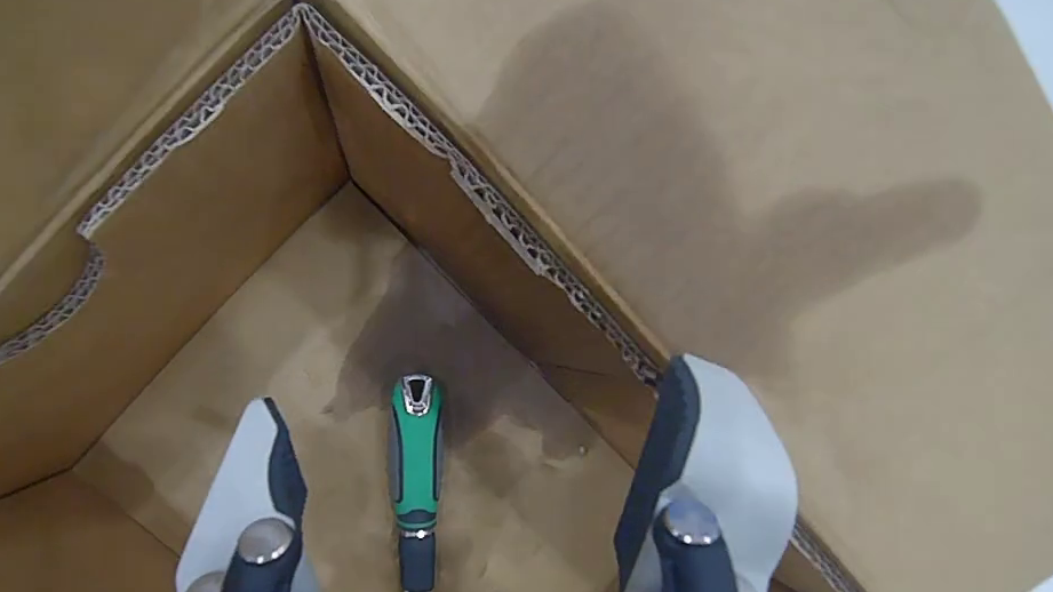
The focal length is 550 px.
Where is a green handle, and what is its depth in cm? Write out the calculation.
Position in the image: (412, 462)
Endpoints: (415, 374), (415, 530)
Size in pixels = 530 - 374 = 156 px
Physical size ~ 8.3 cm
Distance = focal length * physical size / size in pixels = 550 * 8.3 / 156 = 29.3 cm
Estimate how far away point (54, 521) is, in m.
0.253
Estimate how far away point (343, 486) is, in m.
0.311
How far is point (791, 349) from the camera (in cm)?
15.8
